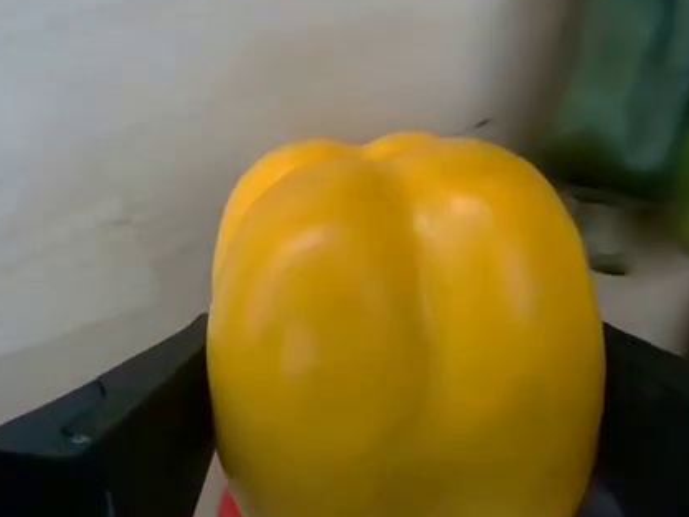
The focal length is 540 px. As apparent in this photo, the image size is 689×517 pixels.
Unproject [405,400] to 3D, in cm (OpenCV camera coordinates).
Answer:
(1.0, 2.2, 8.5)

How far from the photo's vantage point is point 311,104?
0.15 m

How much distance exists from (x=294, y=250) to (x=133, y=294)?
0.11 metres

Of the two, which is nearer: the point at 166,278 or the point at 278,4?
the point at 278,4

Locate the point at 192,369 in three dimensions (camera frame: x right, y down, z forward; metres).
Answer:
(-0.025, 0.018, 0.089)

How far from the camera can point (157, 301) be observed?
173 mm

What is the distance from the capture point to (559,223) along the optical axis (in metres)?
0.09

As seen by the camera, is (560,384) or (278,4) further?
(278,4)

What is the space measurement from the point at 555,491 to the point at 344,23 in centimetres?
12.6

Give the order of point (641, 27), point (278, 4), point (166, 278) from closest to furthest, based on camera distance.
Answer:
point (641, 27) < point (278, 4) < point (166, 278)

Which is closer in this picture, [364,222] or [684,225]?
[364,222]

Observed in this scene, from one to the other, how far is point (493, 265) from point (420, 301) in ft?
0.04

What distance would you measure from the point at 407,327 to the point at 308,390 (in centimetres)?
1.9

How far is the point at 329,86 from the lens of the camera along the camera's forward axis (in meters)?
0.15

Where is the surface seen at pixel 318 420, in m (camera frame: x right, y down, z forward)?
(-0.004, 0.026, 0.085)

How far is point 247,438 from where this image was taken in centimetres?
8.9

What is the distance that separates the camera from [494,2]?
151mm

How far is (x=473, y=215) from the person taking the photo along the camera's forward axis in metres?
0.09

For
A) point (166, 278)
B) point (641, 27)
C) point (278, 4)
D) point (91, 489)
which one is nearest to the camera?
point (91, 489)

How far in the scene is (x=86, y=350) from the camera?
6.93 inches

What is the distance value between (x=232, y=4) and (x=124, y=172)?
0.06 meters

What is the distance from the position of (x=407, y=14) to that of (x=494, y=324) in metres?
0.10

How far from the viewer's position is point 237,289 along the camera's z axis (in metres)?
0.09
